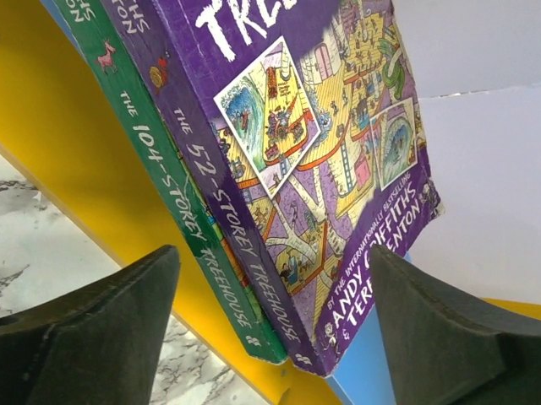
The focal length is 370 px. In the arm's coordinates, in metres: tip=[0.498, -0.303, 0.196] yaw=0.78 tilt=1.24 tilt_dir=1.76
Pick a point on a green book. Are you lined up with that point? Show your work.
Green book: pixel (139, 116)
Spot straight below the gripper: (273, 253)
Gap right in the picture ~ -0.050 m
Gap up in the picture ~ 0.047 m
Picture right, in the arm's axes = (cos(yaw), sin(yaw)) = (cos(0.78), sin(0.78)) = (0.711, 0.703)
Picture up, in the arm's axes = (-sin(yaw), cos(yaw)) = (-0.703, 0.711)
Move = gap right * picture right + gap up * picture up = -0.050 * (0.711, 0.703) + 0.047 * (-0.703, 0.711) = (-0.069, -0.002) m
Goal = tip + move = (0.498, -0.303) + (-0.069, -0.002) = (0.429, -0.305) m
Distance to move = sqrt((-0.069)**2 + (-0.002)**2) = 0.069 m
Lined up (within 0.02 m)? 0.069 >= 0.02, so no
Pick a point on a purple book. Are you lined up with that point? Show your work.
Purple book: pixel (278, 79)
Spot straight below the gripper: (273, 253)
Gap right in the picture ~ -0.024 m
Gap up in the picture ~ 0.060 m
Picture right, in the arm's axes = (cos(yaw), sin(yaw)) = (cos(0.78), sin(0.78)) = (0.711, 0.703)
Picture up, in the arm's axes = (-sin(yaw), cos(yaw)) = (-0.703, 0.711)
Move = gap right * picture right + gap up * picture up = -0.024 * (0.711, 0.703) + 0.060 * (-0.703, 0.711) = (-0.059, 0.026) m
Goal = tip + move = (0.498, -0.303) + (-0.059, 0.026) = (0.439, -0.277) m
Distance to move = sqrt((-0.059)**2 + 0.026**2) = 0.064 m
Lined up (within 0.02 m)? 0.064 >= 0.02, so no
